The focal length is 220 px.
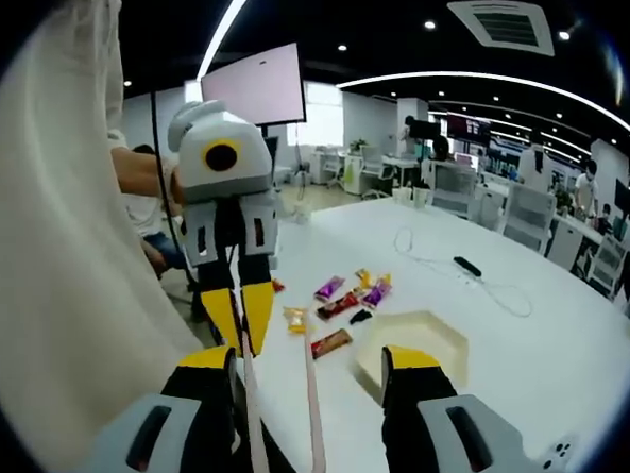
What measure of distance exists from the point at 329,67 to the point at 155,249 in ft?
15.357

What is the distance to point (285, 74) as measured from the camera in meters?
0.723

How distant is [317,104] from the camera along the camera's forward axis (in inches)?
188.06

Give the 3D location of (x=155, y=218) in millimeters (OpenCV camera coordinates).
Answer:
(-1026, -127, 1187)

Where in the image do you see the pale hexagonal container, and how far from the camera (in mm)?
(423, 331), 388 mm

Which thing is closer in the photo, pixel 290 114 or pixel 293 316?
pixel 293 316

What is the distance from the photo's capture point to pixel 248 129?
0.142m

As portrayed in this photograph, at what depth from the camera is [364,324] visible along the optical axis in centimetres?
42.4

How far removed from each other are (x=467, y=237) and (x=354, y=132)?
5354 millimetres

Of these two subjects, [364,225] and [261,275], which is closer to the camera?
[261,275]

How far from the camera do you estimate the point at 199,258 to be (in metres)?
0.148

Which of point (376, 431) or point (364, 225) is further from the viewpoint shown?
point (364, 225)

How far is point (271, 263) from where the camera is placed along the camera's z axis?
161 mm

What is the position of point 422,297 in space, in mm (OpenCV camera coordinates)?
(263, 146, 492)

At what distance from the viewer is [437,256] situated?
0.665 m

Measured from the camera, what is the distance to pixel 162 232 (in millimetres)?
1241

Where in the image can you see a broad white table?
(560, 342)

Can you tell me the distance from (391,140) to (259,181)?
682.0 cm

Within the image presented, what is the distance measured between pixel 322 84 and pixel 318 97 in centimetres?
39.3
